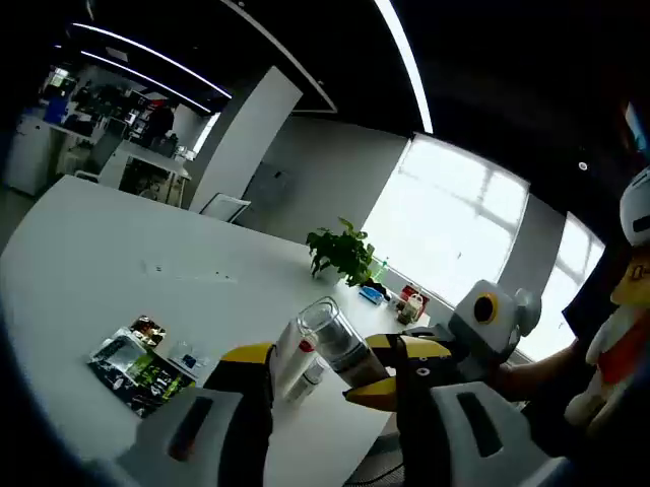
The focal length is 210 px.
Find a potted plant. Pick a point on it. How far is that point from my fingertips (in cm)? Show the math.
Where the fingertips would meet: pixel (324, 325), depth ≈ 12.4 cm
Potted plant: pixel (341, 254), depth ≈ 103.6 cm
Forward = object depth - fingertip depth = 103.6 - 12.4 = 91.2 cm
Right of the fingertips ≈ 6.5 cm
Down from the fingertips ≈ 0.4 cm
Total distance = sqrt(forward^2 + right^2 + down^2) = sqrt(91.2^2 + 6.5^2 + 0.4^2) = 91.4 cm
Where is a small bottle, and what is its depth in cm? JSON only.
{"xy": [310, 379], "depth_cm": 28.2}
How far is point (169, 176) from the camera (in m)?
2.498
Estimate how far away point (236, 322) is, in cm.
44.2
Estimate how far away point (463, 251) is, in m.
2.074
